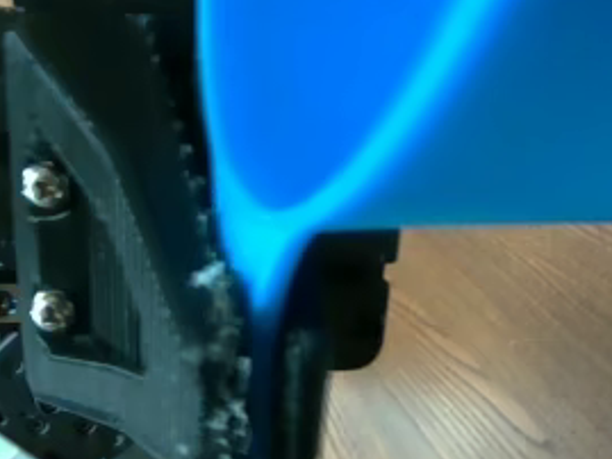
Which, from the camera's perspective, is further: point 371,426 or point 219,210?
point 371,426

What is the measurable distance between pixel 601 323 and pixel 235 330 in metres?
0.449

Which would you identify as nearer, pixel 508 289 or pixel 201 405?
pixel 201 405

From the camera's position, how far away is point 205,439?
6.5 centimetres

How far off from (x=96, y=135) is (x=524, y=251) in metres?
0.503

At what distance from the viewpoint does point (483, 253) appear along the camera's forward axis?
60.2cm

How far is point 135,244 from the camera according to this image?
3.04 inches

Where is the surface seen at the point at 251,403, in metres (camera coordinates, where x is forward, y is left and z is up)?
(0.067, 0.005, -0.016)

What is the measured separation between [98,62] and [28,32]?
13mm

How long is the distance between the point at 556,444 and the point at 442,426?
121 mm

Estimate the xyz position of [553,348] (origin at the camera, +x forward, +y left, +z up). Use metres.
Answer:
(0.504, -0.163, -0.080)

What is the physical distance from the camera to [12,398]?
0.720ft

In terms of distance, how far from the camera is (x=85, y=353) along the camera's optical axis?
0.354ft

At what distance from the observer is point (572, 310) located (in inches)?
19.63

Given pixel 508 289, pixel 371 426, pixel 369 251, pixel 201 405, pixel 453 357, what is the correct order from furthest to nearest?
pixel 371 426, pixel 453 357, pixel 508 289, pixel 369 251, pixel 201 405

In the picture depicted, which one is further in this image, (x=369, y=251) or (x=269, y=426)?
(x=369, y=251)

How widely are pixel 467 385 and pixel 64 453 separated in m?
0.400

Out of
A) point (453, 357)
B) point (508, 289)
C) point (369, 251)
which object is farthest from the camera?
point (453, 357)

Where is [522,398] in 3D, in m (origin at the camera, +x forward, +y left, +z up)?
(0.517, -0.147, -0.117)

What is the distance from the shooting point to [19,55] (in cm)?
10.6

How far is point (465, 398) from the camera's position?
57.3 cm

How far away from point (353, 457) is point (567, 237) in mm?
303

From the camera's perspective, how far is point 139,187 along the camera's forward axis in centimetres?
8.2
